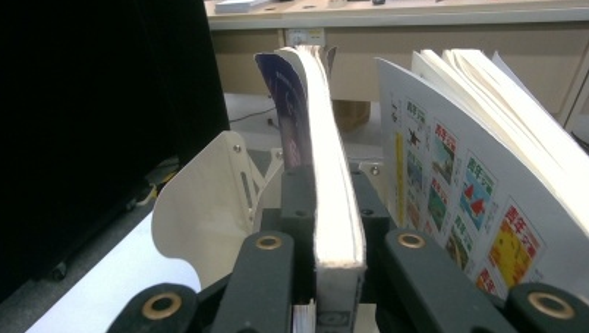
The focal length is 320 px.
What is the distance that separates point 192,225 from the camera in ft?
1.04

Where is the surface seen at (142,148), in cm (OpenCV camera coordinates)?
(-70.1, -8.1, 146.3)

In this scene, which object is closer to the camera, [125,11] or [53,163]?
[53,163]

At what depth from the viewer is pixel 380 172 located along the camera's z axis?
0.985 feet

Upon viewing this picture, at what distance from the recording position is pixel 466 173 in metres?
0.15

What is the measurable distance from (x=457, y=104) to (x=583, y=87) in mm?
1510

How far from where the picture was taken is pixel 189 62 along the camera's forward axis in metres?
1.31

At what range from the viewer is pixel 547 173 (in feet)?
0.34

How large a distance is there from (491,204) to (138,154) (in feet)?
5.05

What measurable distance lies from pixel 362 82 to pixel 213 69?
687 millimetres

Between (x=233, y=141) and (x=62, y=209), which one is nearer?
(x=233, y=141)

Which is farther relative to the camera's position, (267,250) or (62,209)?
(62,209)

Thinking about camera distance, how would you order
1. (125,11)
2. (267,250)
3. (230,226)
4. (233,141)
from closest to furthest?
(267,250)
(233,141)
(230,226)
(125,11)

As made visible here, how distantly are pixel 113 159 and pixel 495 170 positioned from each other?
4.823ft

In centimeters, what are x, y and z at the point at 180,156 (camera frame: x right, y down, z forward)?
(-56.0, -5.1, 156.7)

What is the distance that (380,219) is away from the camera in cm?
7.9

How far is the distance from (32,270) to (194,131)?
2.648 feet

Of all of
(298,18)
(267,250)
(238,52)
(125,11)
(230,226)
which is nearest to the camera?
(267,250)

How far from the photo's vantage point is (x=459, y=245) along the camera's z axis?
6.48 inches

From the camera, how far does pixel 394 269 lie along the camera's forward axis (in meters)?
0.07

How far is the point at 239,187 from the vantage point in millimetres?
393

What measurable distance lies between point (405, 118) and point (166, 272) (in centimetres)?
35.7

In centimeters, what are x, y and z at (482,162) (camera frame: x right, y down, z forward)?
(8.0, -0.2, 13.5)
